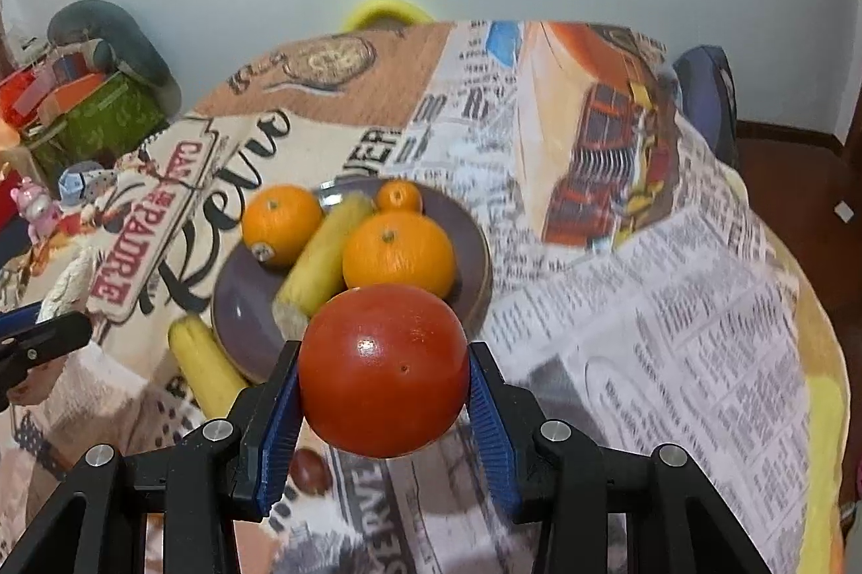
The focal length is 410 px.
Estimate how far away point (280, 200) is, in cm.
28.6
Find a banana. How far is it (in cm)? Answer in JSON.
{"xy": [209, 372], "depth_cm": 22.0}
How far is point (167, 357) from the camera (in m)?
0.267
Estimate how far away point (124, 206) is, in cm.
38.8
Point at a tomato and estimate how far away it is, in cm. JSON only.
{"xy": [385, 351], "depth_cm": 9.5}
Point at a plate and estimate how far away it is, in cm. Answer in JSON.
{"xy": [246, 289], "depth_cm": 28.8}
